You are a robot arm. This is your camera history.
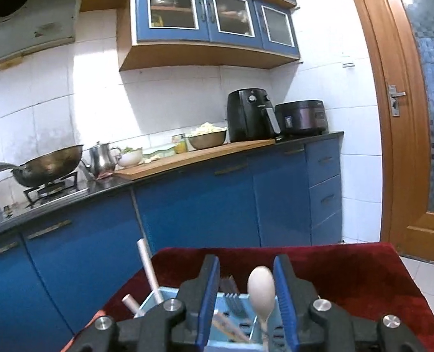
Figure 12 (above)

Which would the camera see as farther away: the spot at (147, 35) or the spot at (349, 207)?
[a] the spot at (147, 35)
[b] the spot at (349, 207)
[b]
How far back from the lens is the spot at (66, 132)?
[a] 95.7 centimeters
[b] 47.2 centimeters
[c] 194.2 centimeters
[a]
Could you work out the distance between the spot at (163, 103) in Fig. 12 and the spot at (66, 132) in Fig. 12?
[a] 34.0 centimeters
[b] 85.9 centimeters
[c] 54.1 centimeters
[c]
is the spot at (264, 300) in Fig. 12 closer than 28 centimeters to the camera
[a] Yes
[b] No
[a]
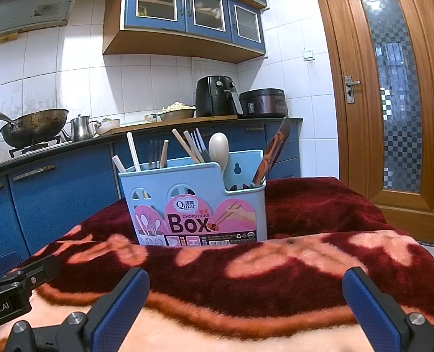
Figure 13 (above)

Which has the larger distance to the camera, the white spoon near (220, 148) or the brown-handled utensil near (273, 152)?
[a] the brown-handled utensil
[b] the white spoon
[b]
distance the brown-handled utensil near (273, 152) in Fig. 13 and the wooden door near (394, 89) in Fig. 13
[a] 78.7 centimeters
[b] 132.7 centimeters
[b]
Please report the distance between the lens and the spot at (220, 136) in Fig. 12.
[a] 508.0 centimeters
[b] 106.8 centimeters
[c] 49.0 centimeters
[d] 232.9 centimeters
[b]
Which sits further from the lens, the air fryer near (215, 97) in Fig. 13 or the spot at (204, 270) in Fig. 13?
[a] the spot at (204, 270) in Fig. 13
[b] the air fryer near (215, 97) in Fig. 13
[b]
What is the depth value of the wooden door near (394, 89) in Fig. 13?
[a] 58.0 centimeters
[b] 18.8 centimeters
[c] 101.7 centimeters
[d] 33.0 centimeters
[c]
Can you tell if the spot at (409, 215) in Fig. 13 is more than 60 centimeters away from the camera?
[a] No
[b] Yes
[b]
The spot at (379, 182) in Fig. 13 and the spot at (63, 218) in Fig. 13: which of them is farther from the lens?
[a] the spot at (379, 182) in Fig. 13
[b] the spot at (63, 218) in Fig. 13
[a]
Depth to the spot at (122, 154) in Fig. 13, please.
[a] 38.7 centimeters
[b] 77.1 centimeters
[b]
